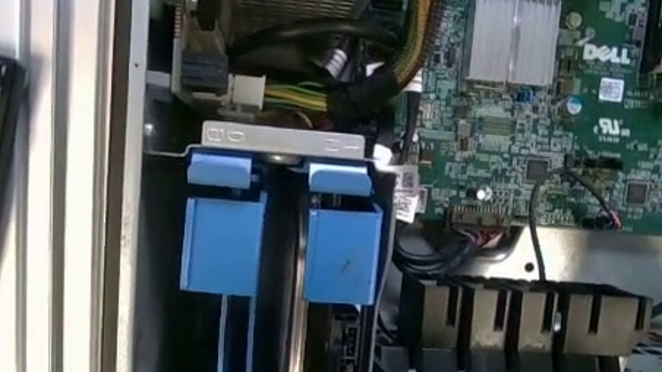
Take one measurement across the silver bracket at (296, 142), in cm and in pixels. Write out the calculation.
Real size ≈ 4.4 cm
Edge pixels: (203, 133), (363, 149)
Size in the image = √((363 - 203)² + (149 - 133)²) = 161 px
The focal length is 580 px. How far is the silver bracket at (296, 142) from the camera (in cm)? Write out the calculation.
Depth = focal length × real size / size in the image = 580 × 4.4 / 161 = 15.9 cm
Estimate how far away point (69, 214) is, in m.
0.315
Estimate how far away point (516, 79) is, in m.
0.289
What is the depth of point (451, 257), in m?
0.295
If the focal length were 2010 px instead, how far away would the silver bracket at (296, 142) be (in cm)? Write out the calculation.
Depth = focal length × real size / size in the image = 2010 × 4.4 / 161 = 54.9 cm
